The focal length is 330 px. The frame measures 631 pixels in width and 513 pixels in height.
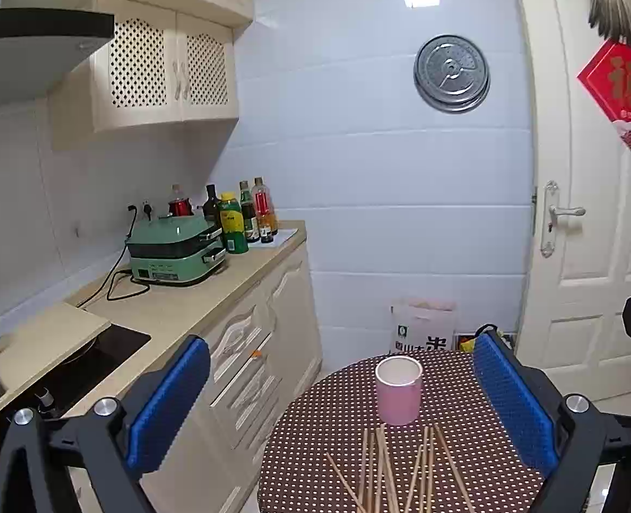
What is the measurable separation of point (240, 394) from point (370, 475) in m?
0.653

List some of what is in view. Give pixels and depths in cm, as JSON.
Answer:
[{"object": "round table", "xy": [496, 482], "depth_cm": 36.9}, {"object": "upright pink cup", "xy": [397, 391], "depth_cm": 50.3}]

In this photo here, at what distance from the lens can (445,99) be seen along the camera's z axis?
1.043 meters

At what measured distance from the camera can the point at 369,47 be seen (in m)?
1.064

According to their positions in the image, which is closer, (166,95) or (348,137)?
(166,95)

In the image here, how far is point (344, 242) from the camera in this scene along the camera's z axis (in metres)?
1.402

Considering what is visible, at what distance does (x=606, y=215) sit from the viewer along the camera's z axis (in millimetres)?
792

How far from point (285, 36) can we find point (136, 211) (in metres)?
0.931

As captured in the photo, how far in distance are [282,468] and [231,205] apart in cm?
94.5

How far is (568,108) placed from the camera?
0.720 meters

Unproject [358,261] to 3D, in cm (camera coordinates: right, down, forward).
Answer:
(18.2, 2.2, 141.2)

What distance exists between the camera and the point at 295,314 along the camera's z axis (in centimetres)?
138.9

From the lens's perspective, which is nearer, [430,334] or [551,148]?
[551,148]

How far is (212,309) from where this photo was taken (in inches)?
34.14

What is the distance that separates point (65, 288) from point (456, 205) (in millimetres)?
1466

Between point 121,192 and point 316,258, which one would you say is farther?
point 316,258

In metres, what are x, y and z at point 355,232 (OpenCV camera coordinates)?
(0.166, -0.099, 1.366)

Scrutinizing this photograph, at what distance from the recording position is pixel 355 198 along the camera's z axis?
1.315 m
